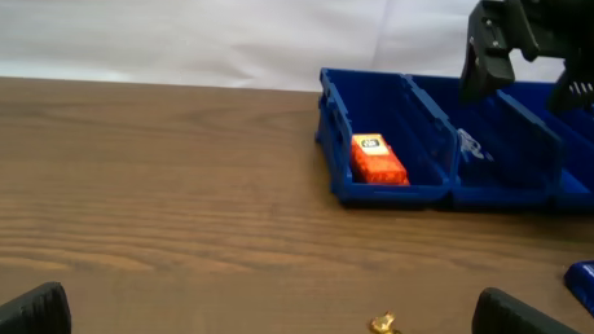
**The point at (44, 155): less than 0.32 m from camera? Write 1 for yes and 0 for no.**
0

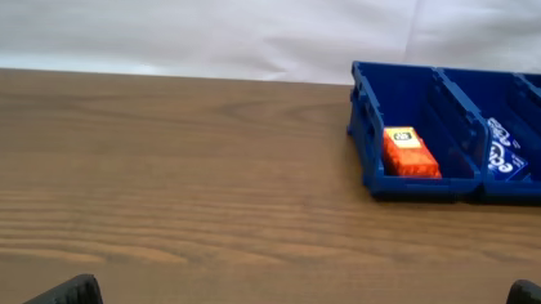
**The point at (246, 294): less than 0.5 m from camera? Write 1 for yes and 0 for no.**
1

